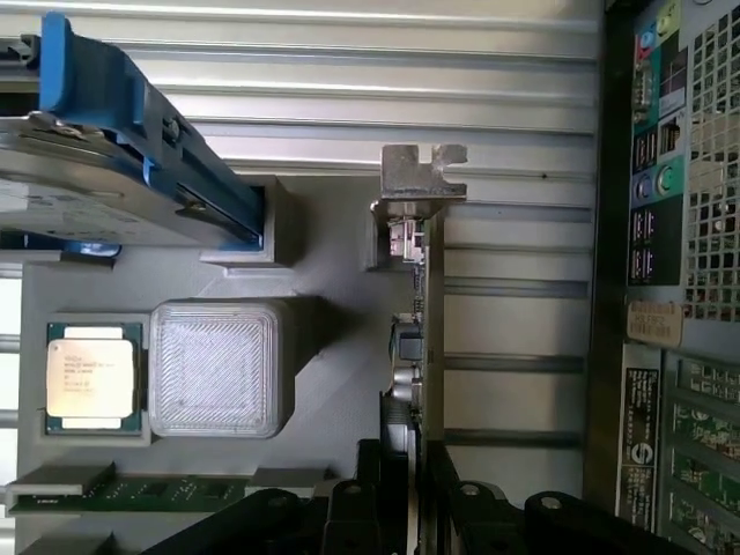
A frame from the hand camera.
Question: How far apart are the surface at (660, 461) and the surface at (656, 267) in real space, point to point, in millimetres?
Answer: The surface at (656, 267) lies at a distance from the surface at (660, 461) of about 93 millimetres.

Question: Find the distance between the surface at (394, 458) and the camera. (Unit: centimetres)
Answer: In this image, the depth of the surface at (394, 458) is roughly 12.9 centimetres.

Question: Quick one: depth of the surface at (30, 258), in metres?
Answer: The estimated depth of the surface at (30, 258) from the camera is 0.197 metres.

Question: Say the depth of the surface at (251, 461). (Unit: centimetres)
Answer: The camera sees the surface at (251, 461) at a depth of 22.6 centimetres.

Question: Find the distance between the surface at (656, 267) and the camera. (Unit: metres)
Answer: Looking through the camera, the surface at (656, 267) is about 0.193 metres away.

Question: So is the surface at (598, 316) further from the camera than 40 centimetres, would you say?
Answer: no

